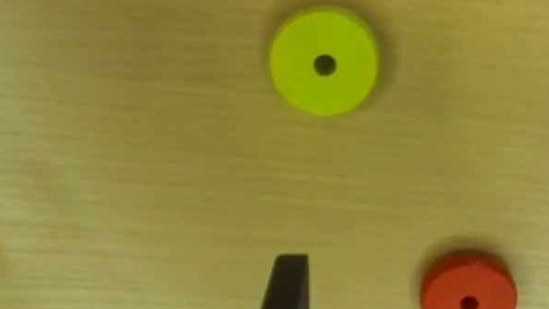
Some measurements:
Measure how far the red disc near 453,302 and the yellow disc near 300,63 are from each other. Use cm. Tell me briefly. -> About 10.9cm apart.
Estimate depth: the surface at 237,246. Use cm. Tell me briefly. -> Somewhere near 27.1cm.
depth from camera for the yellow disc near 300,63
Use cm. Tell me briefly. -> It's 22.8cm away.
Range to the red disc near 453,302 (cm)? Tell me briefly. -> The depth is 25.4cm.
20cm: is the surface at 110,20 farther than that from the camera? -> Yes
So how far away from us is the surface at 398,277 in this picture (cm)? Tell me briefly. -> 26.5cm or so.
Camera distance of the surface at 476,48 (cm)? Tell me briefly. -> Estimated at 22.6cm.
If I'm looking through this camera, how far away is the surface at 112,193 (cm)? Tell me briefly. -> The surface at 112,193 sits about 26.9cm away.
